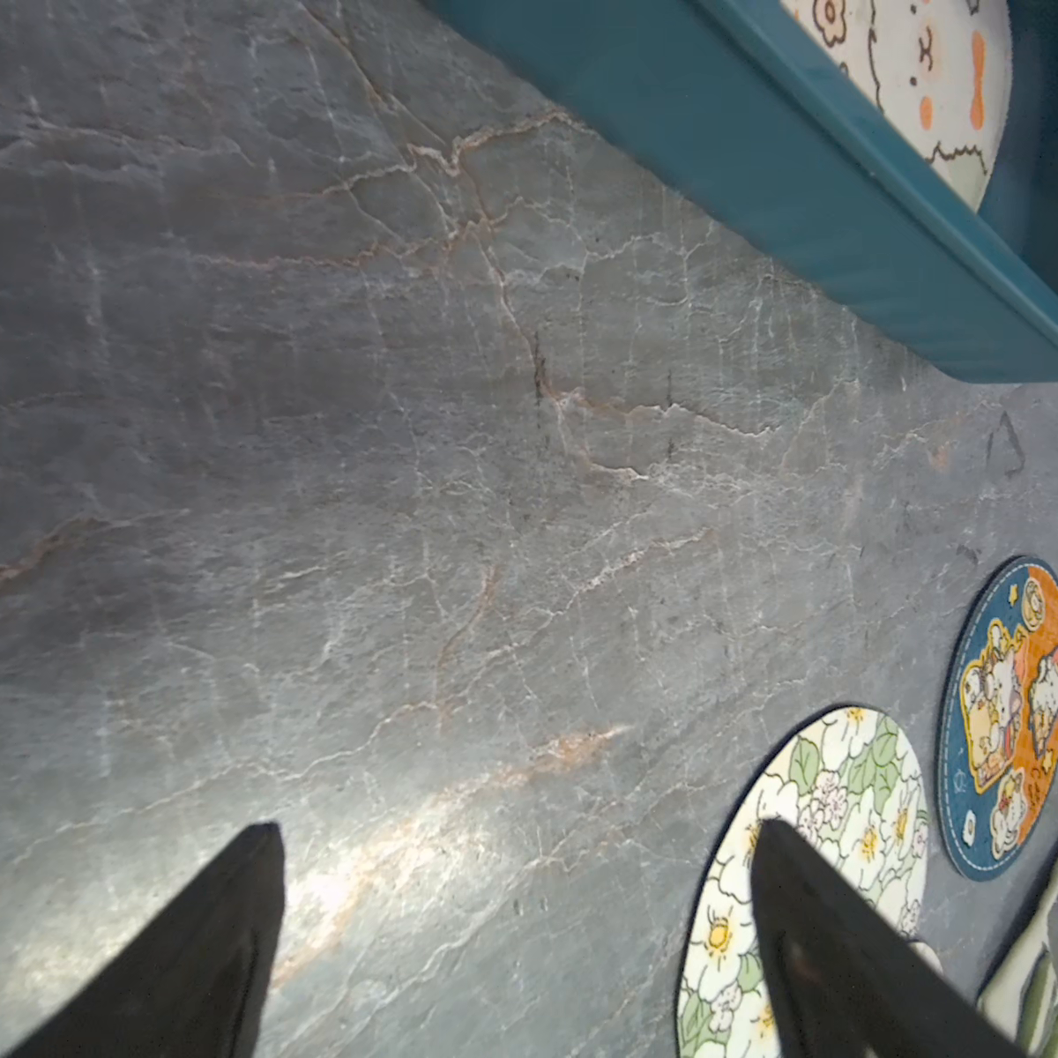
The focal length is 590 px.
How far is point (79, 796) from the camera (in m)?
0.122
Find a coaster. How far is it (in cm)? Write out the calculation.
Position in the image: (1009, 677)
Opposite edges: (981, 879), (1027, 557)
Size in pixels = sqrt((1027 - 981)**2 + (879 - 557)**2) = 325 px
Real size ~ 17.6 cm
Depth = focal length * real size / size in pixels = 590 * 17.6 / 325 = 32.0 cm
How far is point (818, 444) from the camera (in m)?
0.238
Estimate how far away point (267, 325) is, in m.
0.133
